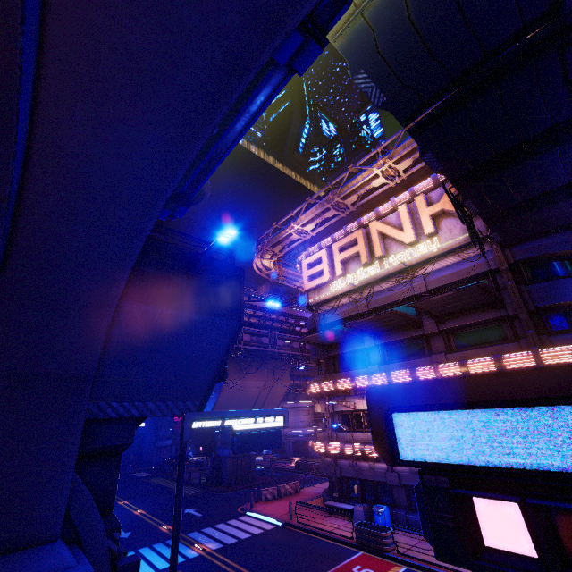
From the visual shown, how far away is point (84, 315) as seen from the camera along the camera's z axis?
320 inches

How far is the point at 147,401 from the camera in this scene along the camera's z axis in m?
11.5

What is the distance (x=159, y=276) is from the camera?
10602mm

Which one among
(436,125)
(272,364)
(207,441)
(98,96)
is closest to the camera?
(98,96)

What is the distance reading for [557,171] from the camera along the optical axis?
469 inches

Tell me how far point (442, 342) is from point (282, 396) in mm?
25132

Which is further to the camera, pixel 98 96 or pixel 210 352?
pixel 210 352

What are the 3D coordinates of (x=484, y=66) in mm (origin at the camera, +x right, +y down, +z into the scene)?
(5451, -6015, 7840)

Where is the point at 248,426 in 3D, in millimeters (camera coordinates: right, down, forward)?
(-1635, 6206, 12609)

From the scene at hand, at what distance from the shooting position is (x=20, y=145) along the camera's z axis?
4754 mm

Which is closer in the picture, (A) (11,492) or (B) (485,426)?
(B) (485,426)

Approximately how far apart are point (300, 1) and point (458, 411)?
16.8ft

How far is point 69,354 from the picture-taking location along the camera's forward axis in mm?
8078

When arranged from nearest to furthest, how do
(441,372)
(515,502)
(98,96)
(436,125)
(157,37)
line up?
(515,502) → (157,37) → (98,96) → (436,125) → (441,372)

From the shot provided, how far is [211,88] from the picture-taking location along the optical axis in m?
4.70

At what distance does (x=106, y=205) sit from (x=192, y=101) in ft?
11.0

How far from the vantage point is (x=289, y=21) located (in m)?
3.76

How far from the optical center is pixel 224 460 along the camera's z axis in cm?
3288

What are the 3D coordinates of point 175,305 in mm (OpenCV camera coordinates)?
(-4107, 715, 10641)

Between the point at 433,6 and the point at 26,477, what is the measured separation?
15.0 metres

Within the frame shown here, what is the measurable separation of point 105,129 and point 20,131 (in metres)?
1.23

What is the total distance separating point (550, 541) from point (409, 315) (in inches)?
717

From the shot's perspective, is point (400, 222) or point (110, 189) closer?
point (110, 189)
